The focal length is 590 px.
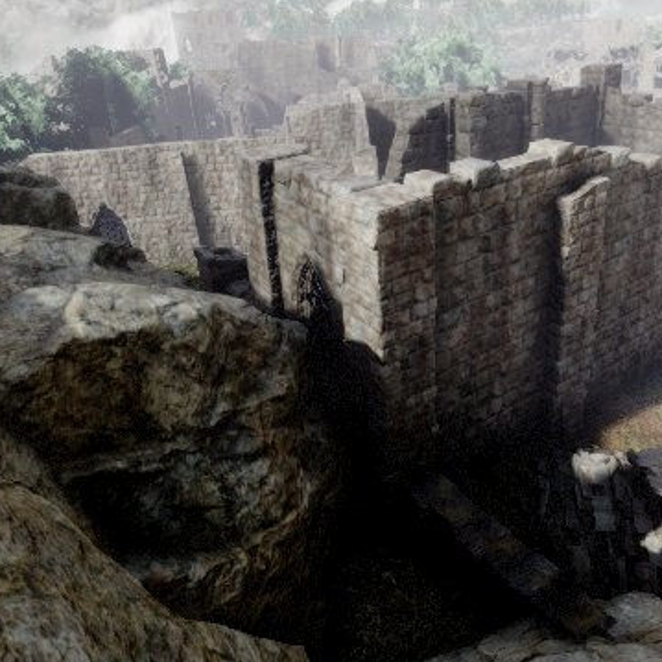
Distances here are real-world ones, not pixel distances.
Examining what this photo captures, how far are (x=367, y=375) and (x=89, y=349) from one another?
5698 mm

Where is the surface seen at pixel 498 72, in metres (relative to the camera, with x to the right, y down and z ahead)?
(22.15, -34.15, 73.03)

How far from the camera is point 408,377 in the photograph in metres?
11.6

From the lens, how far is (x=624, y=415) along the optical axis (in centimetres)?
1598

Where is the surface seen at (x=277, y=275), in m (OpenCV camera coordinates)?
(-1.29, -1.45, 14.68)

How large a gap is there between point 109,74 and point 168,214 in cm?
2779

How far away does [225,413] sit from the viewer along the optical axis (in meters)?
8.82

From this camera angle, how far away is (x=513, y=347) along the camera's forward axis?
13.5 metres

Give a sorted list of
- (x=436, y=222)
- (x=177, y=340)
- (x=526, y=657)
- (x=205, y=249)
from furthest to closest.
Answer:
(x=205, y=249), (x=436, y=222), (x=526, y=657), (x=177, y=340)

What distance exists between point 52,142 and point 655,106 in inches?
1666

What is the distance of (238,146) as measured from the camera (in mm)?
29984

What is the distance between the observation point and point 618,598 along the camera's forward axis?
10161 millimetres

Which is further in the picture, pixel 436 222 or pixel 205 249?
pixel 205 249

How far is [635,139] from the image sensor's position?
24.9 meters

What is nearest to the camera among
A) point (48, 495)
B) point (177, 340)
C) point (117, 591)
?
point (117, 591)

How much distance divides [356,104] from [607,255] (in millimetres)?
26609

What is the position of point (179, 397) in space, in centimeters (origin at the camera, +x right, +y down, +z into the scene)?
(-204, 85, 839)

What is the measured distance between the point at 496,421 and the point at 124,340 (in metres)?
9.58

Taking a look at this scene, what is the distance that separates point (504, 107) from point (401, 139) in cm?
519

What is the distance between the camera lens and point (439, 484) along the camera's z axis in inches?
488

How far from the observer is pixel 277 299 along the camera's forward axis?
49.1 feet

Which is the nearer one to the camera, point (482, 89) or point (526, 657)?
point (526, 657)

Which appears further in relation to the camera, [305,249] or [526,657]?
[305,249]
